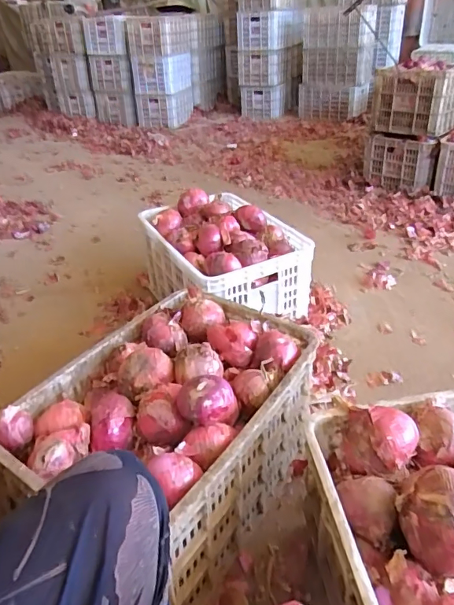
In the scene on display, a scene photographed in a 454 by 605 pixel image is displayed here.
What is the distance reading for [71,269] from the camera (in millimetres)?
1739

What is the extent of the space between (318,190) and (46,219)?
4.433 feet

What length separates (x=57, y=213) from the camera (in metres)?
2.170

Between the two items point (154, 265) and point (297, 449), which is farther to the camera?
point (154, 265)

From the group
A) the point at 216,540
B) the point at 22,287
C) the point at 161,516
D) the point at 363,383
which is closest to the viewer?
the point at 161,516

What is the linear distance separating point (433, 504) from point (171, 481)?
0.336 metres

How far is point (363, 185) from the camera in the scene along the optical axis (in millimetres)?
2209

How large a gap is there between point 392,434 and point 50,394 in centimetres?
57.3

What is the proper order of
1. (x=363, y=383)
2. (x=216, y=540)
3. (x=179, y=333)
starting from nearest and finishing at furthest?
(x=216, y=540)
(x=179, y=333)
(x=363, y=383)

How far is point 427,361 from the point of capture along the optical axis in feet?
4.141

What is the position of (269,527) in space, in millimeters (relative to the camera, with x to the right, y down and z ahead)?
(80, 420, 910)

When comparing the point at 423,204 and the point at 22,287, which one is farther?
the point at 423,204

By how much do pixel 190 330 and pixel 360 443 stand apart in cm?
41.0

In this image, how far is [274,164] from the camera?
265.7 centimetres

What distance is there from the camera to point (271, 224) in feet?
4.385

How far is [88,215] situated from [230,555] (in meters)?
1.742

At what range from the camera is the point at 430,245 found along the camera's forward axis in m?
1.759

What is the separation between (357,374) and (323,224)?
3.093 feet

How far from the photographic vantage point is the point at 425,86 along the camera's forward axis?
195.3cm

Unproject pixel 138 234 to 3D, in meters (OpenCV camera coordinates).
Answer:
(-0.388, -0.303, 1.950)

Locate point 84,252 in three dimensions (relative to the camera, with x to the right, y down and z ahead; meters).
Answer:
(-0.613, -0.218, 1.932)

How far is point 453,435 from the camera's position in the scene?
0.700m

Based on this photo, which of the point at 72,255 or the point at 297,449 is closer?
the point at 297,449
